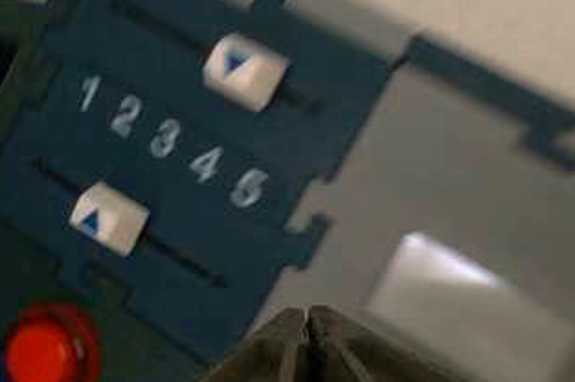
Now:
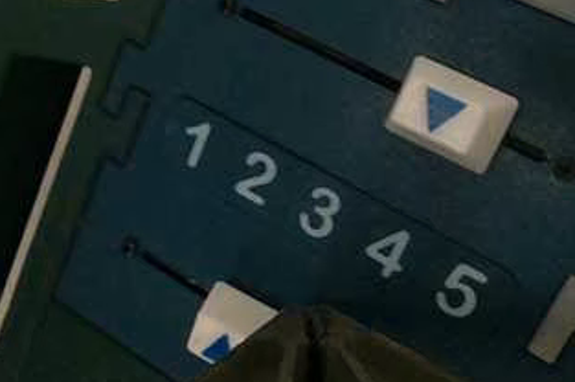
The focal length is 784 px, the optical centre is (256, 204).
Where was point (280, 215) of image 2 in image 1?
[140, 140]
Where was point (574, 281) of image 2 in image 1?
[314, 180]
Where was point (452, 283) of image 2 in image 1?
[242, 184]
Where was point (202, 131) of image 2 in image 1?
[94, 83]
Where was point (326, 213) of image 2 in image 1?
[169, 139]
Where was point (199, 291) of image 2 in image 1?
[82, 190]
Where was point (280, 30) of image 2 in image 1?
[149, 21]
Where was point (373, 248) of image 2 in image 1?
[197, 162]
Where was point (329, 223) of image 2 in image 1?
[170, 145]
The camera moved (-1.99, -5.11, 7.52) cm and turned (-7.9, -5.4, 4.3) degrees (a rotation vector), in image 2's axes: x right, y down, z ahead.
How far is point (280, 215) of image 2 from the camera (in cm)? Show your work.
Match in image 1: (140, 140)
Lens distortion: small
With the camera's turn undone = (140, 140) rotated by (7.9, 5.4, -4.3) degrees = (205, 37)
Shift in y = 37 - 215 = -178 px
Pixels from centre = 37 - 204 = -167 px
Depth = (focal length * move down - pixels from centre * move ahead) / shift = (784 * (-5.11) - (-167) * 7.52) / (-178) = (-4006.24 - (-1255.84)) / (-178) = -2750.4 / (-178) = 15.5 cm
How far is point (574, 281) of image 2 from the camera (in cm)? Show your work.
Match in image 1: (314, 180)
Lens distortion: small
With the camera's turn undone = (314, 180) rotated by (7.9, 5.4, -4.3) degrees = (384, 62)
Shift in y = 62 - 281 = -219 px
Pixels from centre = 62 - 204 = -142 px
Depth = (focal length * move down - pixels from centre * move ahead) / shift = (784 * (-5.11) - (-142) * 7.52) / (-219) = (-4006.24 - (-1067.84)) / (-219) = -2938.4 / (-219) = 13.4 cm
